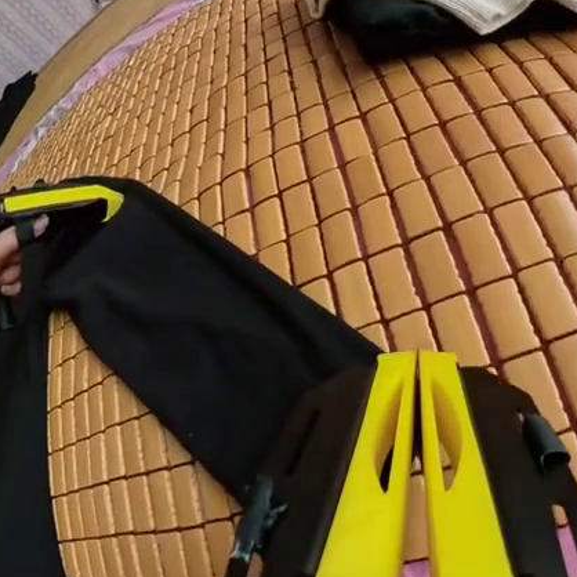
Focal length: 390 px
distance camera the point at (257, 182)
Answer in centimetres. That's 36.1 centimetres.
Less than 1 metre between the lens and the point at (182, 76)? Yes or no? yes
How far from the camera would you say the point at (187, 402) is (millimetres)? I'd say 303 millimetres.
